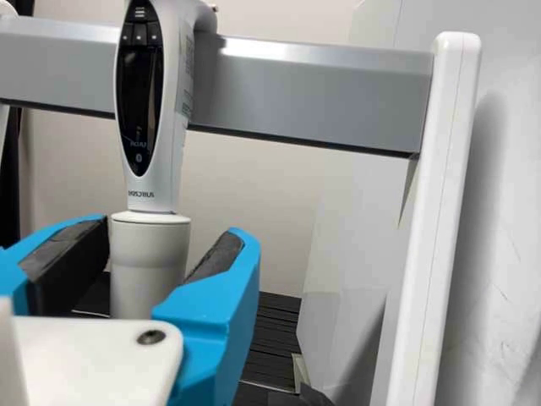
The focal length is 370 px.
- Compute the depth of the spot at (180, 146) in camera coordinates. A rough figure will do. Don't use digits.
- One hundred seventy-six millimetres
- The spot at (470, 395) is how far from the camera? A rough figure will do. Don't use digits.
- One hundred eighty-five millimetres
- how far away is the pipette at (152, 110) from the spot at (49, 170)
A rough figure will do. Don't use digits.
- Nine hundred one millimetres
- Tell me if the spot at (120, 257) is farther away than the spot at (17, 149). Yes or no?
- No
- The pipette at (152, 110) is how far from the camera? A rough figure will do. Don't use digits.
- One hundred sixty-four millimetres
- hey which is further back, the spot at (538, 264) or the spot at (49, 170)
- The spot at (49, 170)
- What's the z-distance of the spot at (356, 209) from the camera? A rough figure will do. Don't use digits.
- Three hundred thirty-nine millimetres
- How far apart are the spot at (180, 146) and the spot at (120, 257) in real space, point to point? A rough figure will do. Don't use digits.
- Fifty-eight millimetres
